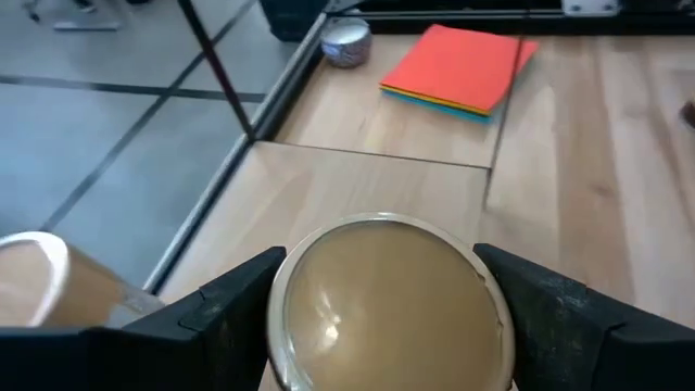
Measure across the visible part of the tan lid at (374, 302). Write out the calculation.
Actual size ≈ 5.6 cm
Edges: (270, 302), (504, 302)
Size in the image = 504 − 270 = 234 px
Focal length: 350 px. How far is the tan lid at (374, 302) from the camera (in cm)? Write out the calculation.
Depth = focal length × actual size ÷ size in the image = 350 × 5.6 ÷ 234 = 8.4 cm
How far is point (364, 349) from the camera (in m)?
0.083
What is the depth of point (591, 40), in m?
0.398
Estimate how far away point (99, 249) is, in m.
1.452
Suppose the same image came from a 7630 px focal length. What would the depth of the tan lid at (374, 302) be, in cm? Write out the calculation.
Depth = focal length × actual size ÷ size in the image = 7630 × 5.6 ÷ 234 = 182.6 cm
